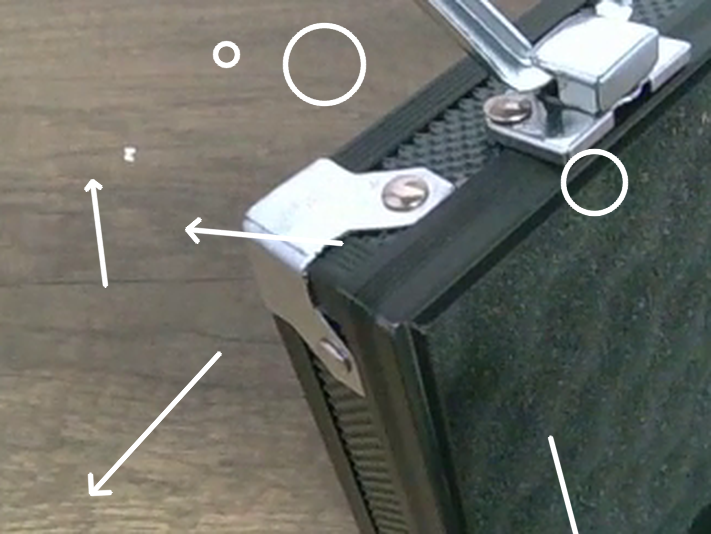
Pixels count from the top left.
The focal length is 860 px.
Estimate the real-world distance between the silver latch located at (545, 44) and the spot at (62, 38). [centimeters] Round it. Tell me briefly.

Around 37 cm, point to point.

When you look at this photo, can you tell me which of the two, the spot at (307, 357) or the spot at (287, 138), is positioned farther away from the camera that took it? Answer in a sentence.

That's the spot at (287, 138).

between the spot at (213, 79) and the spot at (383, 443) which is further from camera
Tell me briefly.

Probably the spot at (213, 79).

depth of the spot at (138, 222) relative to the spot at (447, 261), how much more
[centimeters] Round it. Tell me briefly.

27 cm, approximately.

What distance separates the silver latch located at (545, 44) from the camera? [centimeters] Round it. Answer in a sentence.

That's 11 cm.

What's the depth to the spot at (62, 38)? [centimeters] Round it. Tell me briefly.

Roughly 42 cm from the viewpoint.

